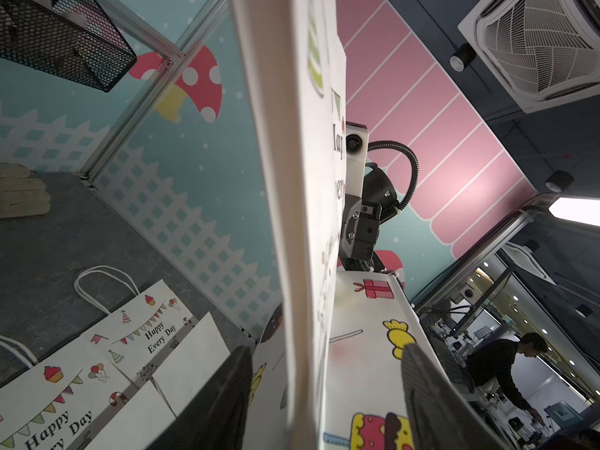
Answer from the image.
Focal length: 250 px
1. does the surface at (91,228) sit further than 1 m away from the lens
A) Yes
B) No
B) No
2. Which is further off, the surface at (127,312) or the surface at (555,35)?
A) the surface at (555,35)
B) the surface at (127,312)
A) the surface at (555,35)
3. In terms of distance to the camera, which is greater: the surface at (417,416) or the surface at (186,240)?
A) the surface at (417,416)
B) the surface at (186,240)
B) the surface at (186,240)
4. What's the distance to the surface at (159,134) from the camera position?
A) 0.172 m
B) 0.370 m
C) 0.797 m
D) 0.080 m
C) 0.797 m
